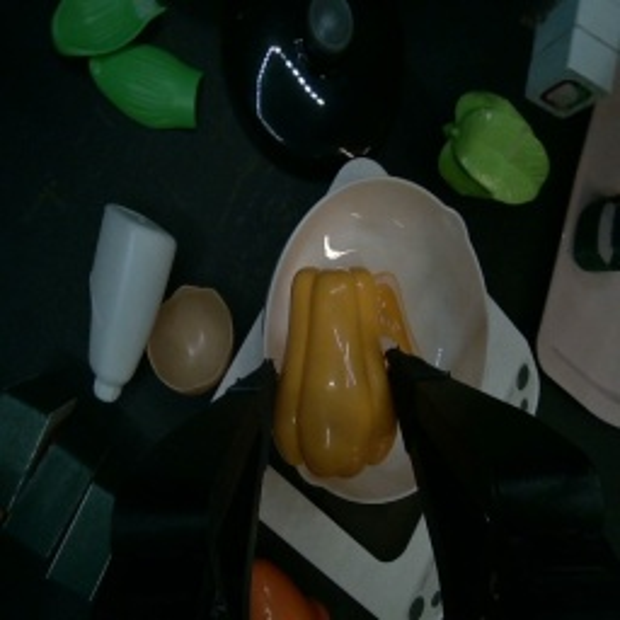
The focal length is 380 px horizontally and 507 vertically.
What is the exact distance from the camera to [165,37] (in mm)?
212

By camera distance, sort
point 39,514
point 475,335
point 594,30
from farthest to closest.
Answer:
point 594,30
point 475,335
point 39,514

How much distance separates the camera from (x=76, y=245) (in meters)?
0.20

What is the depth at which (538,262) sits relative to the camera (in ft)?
0.93

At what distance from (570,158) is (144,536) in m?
0.34

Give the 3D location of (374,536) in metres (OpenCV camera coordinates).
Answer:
(0.036, 0.097, 0.218)

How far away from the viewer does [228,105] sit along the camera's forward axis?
221mm

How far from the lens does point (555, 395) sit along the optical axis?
290 millimetres

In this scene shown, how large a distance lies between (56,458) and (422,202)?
0.641 feet

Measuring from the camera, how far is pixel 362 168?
210mm

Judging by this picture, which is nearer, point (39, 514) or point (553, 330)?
point (39, 514)

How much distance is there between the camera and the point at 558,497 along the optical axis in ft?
0.23

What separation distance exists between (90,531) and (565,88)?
35.4cm

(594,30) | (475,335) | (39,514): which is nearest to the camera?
(39,514)

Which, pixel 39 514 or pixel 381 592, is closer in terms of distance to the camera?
pixel 39 514

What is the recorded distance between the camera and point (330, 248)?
0.654ft

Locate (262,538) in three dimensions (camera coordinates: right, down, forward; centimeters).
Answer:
(-2.9, 10.2, 22.8)

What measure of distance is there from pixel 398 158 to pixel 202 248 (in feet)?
0.44

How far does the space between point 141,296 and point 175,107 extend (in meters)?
0.08

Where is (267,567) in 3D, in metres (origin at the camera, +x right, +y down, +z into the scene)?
(-0.025, 0.109, 0.216)

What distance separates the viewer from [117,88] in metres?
0.20

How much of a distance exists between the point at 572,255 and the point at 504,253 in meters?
0.06

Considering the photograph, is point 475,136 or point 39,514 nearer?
point 39,514
